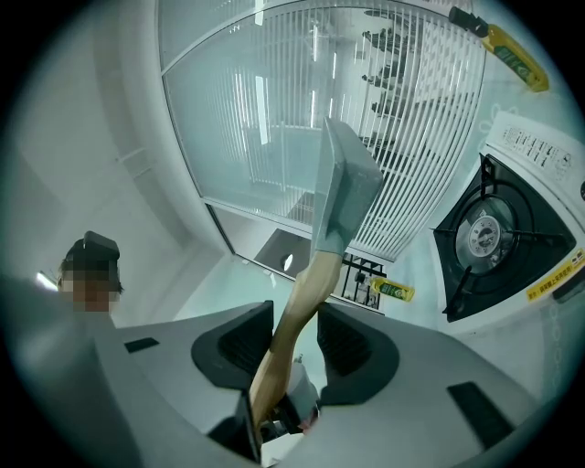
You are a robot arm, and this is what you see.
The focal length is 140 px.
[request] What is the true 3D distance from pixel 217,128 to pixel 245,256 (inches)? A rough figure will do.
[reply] 64 inches or so.
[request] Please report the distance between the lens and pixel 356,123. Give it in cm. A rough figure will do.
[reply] 40 centimetres, roughly.
